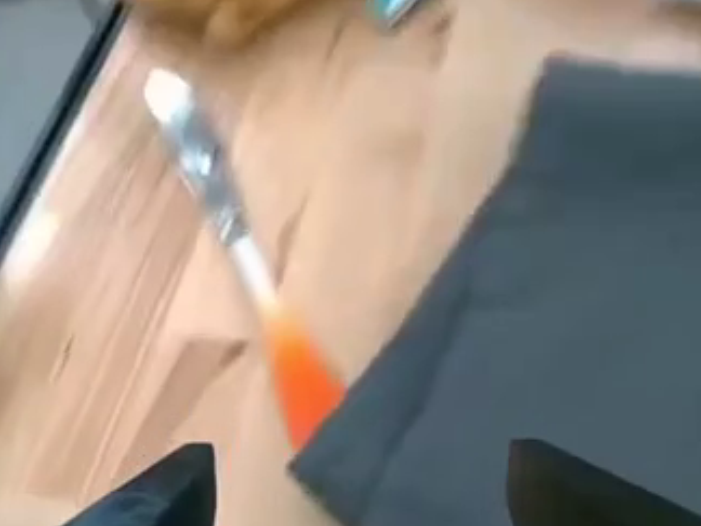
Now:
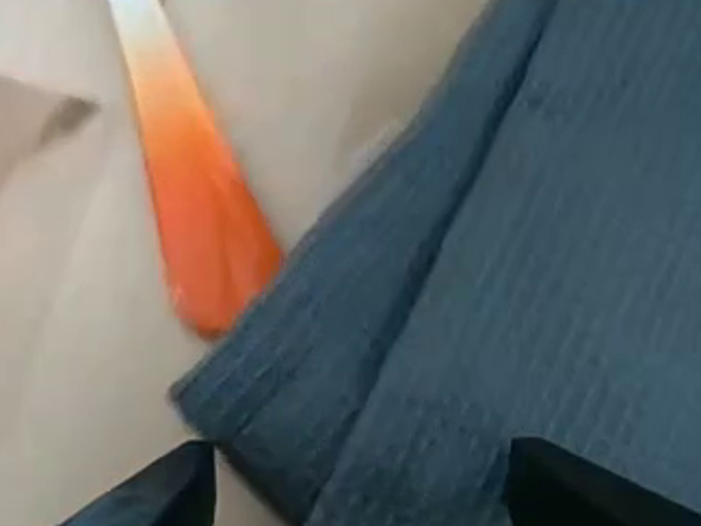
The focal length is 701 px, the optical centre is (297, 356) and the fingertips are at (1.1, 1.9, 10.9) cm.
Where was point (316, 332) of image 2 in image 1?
[362, 435]
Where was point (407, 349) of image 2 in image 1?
[415, 432]
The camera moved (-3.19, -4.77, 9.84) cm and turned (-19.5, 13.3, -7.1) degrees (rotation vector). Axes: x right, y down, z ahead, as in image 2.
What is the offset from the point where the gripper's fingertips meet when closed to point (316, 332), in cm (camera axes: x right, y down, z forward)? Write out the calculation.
Match in image 1: (362, 435)
Lens distortion: small
Corrected for the turn = (362, 435) rotated by (19.5, -13.3, 7.1) degrees = (202, 190)
Shift in y = 190 − 332 = -142 px
Pixels from centre = 190 − 356 = -166 px
Depth = (focal length × move down − pixels from centre × move ahead) ÷ shift = (701 × (-4.77) − (-166) × 9.84) ÷ (-142) = (-3343.77 − (-1633.44)) ÷ (-142) = -1710.33 ÷ (-142) = 12.0 cm
Right of the camera = (x − centre x) × depth ÷ focal length = (316 − 297) × 12.0 ÷ 701 = 0.3 cm
Down from the camera = (y − centre y) × depth ÷ focal length = (332 − 356) × 12.0 ÷ 701 = -0.4 cm
From the fingertips = (right, down, depth) − fingertips = (0.3, -0.4, 12.0) − (1.1, 1.9, 10.9) = (-0.8, -2.3, 1.1) cm
Would closing now pinch that exact spot? no
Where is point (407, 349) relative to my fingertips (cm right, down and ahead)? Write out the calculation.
Match in image 1: (415, 432)
Lens distortion: small
Corrected for the turn = (415, 432) rotated by (19.5, -13.3, 7.1) degrees = (255, 194)
Shift in y = 194 − 349 = -155 px
Pixels from centre = 194 − 356 = -162 px
Depth = (focal length × move down − pixels from centre × move ahead) ÷ shift = (701 × (-4.77) − (-162) × 9.84) ÷ (-155) = (-3343.77 − (-1594.08)) ÷ (-155) = -1749.69 ÷ (-155) = 11.3 cm
Right of the camera = (x − centre x) × depth ÷ focal length = (407 − 297) × 11.3 ÷ 701 = 1.8 cm
Down from the camera = (y − centre y) × depth ÷ focal length = (349 − 356) × 11.3 ÷ 701 = -0.1 cm
From the fingertips = (right, down, depth) − fingertips = (1.8, -0.1, 11.3) − (1.1, 1.9, 10.9) = (0.7, -2.0, 0.4) cm
Would closing now pinch that exact spot? maybe
